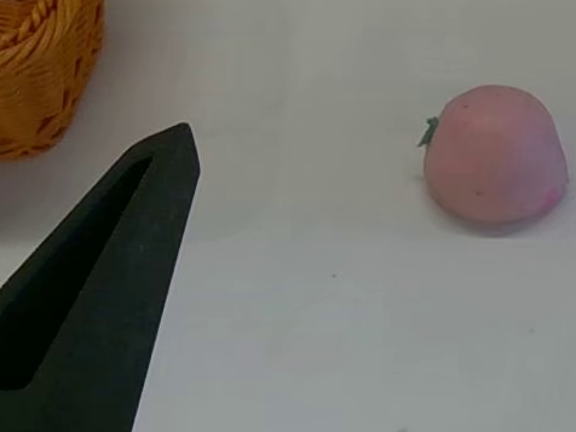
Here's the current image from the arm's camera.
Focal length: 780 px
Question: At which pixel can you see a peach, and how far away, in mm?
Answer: (495, 156), 306 mm

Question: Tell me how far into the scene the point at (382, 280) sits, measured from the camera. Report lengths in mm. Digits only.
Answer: 319

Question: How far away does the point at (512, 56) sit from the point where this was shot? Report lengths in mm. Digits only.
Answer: 402

